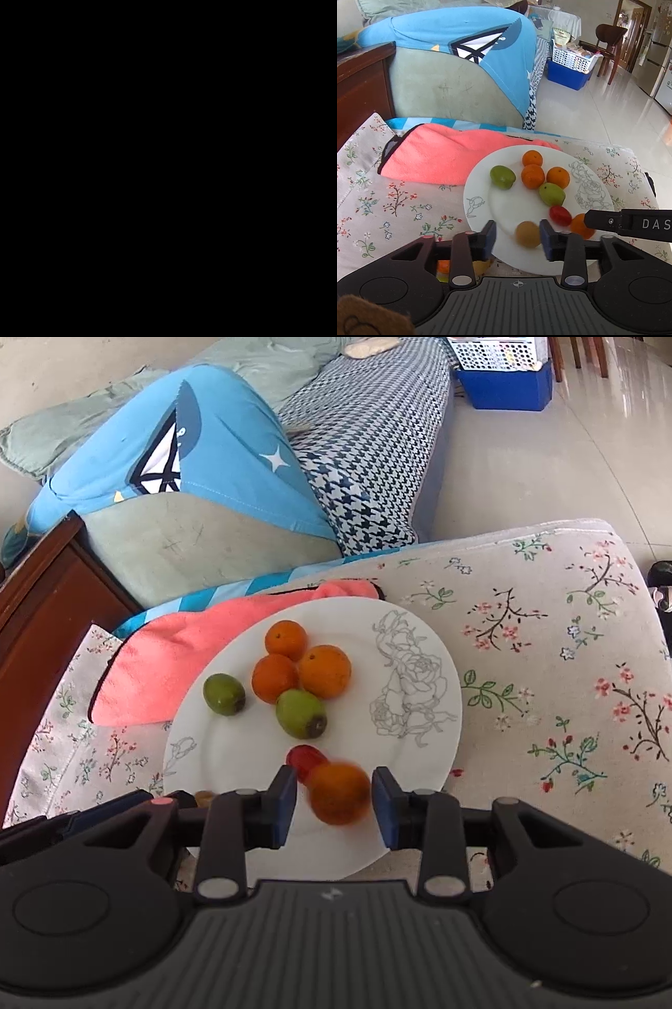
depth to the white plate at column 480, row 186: 24.8 cm
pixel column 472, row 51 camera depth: 30.3 cm
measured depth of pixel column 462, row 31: 27.9 cm
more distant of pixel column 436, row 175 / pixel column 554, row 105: pixel column 554, row 105
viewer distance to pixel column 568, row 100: 136.0 cm
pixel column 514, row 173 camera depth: 25.3 cm
